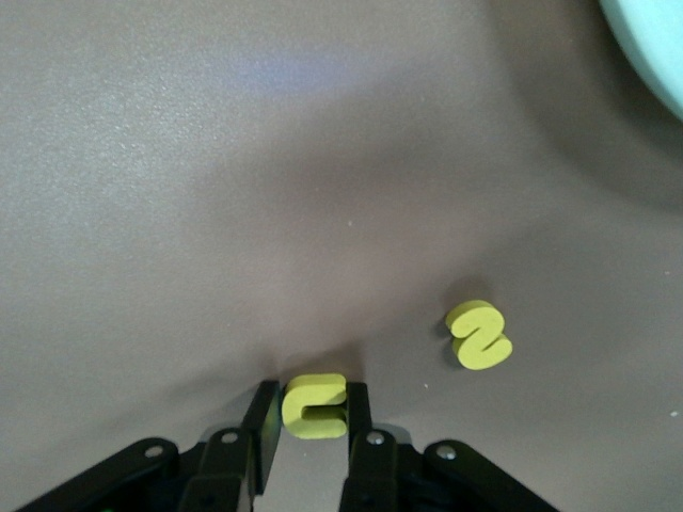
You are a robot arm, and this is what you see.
* **width (the yellow letter seen at (x=306, y=418)) (mm):** 20
* **the yellow letter seen at (x=306, y=418) observed depth (mm):** 154
